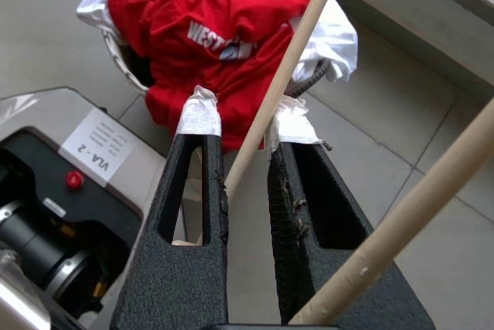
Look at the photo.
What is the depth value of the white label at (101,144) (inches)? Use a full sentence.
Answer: Relative to the camera, the white label at (101,144) sits at a depth of 29.6 inches.
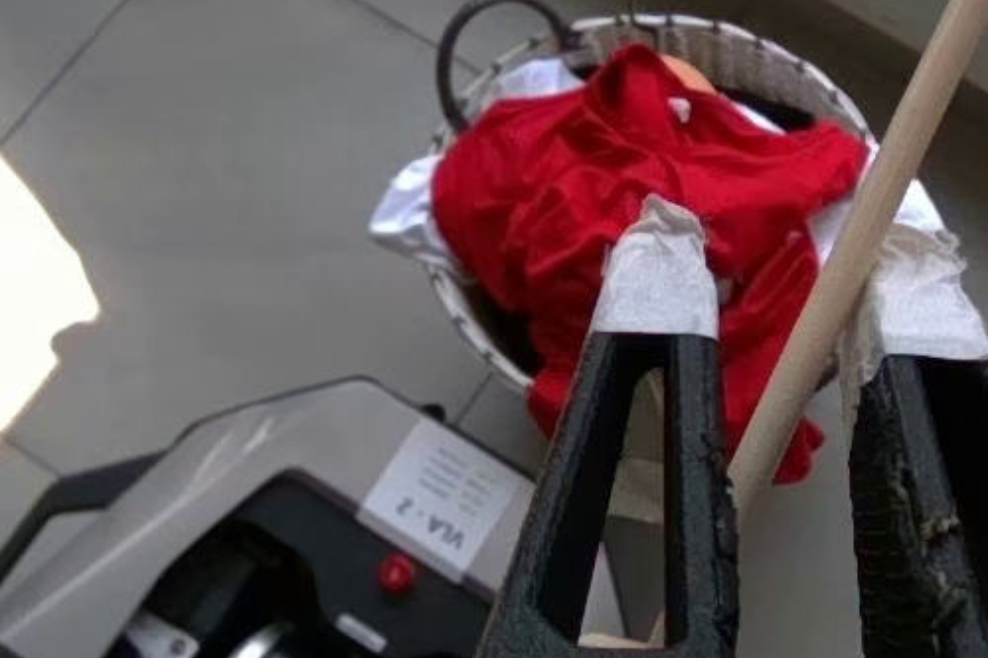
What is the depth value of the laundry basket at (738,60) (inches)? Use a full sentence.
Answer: Relative to the camera, the laundry basket at (738,60) sits at a depth of 42.0 inches.
